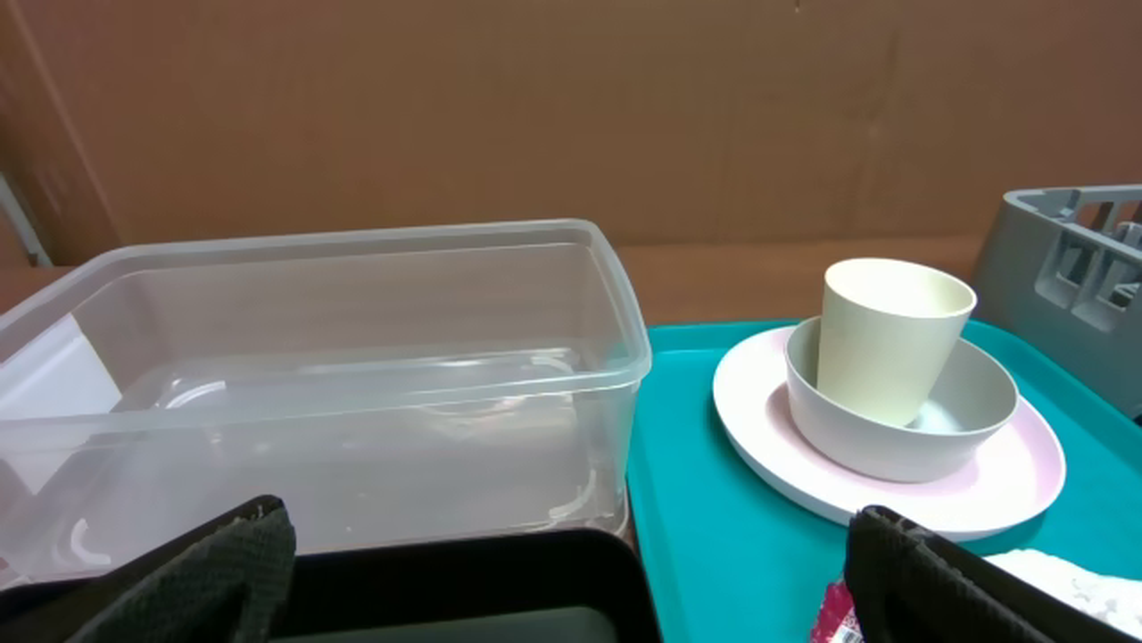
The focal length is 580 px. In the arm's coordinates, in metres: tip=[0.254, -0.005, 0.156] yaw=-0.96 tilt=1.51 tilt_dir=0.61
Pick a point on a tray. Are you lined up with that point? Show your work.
Tray: at (743, 556)
Where the gripper would land, going straight down: below the picture
Error right in the picture ≈ 0.080 m
Error up in the picture ≈ 0.116 m
Picture right, in the arm's axes = (cos(yaw), sin(yaw)) = (cos(-0.96), sin(-0.96)) = (0.574, -0.819)
Picture up, in the arm's axes = (-sin(yaw), cos(yaw)) = (0.819, 0.574)
Move = error right × picture right + error up × picture up = 0.080 × (0.574, -0.819) + 0.116 × (0.819, 0.574) = (0.141, 0.001) m
New position = tip + move = (0.254, -0.005) + (0.141, 0.001) = (0.395, -0.004) m
Length of the move = √(0.141² + 0.001²) = 0.141 m
Lined up (within 0.02 m)? 0.141 ≥ 0.02, so no
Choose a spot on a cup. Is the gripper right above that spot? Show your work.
Cup: at (869, 356)
Where the gripper would land, going straight down: below the picture
Error right in the picture ≈ 0.162 m
Error up in the picture ≈ 0.200 m
Picture right, in the arm's axes = (cos(yaw), sin(yaw)) = (cos(-0.96), sin(-0.96)) = (0.574, -0.819)
Picture up, in the arm's axes = (-sin(yaw), cos(yaw)) = (0.819, 0.574)
Move = error right × picture right + error up × picture up = 0.162 × (0.574, -0.819) + 0.200 × (0.819, 0.574) = (0.257, -0.018) m
New position = tip + move = (0.254, -0.005) + (0.257, -0.018) = (0.511, -0.023) m
Length of the move = √(0.257² + (-0.018)²) = 0.258 m
Lined up (within 0.02 m)? 0.258 ≥ 0.02, so no
